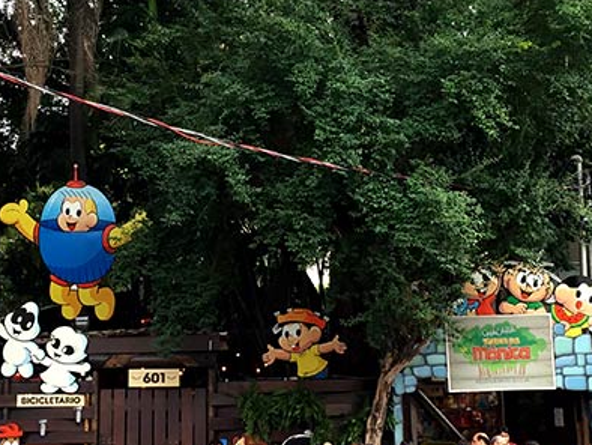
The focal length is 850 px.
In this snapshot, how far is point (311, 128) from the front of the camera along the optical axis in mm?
11016

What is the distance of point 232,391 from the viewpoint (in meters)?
12.7

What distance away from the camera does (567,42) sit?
11201 mm

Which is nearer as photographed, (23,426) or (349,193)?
(349,193)

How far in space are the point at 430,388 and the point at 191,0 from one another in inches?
307

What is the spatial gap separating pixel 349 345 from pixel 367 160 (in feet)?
13.7

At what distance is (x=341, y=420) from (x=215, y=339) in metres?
2.28

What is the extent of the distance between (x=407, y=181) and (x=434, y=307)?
5.85ft

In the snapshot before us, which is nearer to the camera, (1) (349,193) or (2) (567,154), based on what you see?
(1) (349,193)

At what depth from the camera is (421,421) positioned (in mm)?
13606

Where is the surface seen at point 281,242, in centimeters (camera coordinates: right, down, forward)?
(-19, 28, 1143)

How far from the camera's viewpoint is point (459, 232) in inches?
394

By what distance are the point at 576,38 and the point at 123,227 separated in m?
6.97

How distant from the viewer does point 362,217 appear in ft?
35.4

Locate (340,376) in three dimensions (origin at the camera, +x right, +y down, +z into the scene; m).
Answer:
(0.69, 2.39, 13.08)

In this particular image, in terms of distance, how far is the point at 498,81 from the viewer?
11195mm

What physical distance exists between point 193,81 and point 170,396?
481 centimetres

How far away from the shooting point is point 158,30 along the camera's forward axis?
13.3 metres

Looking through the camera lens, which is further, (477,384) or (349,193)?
(477,384)

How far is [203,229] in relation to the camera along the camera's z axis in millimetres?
11795

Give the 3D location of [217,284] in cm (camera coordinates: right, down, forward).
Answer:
(-114, 90, 1217)
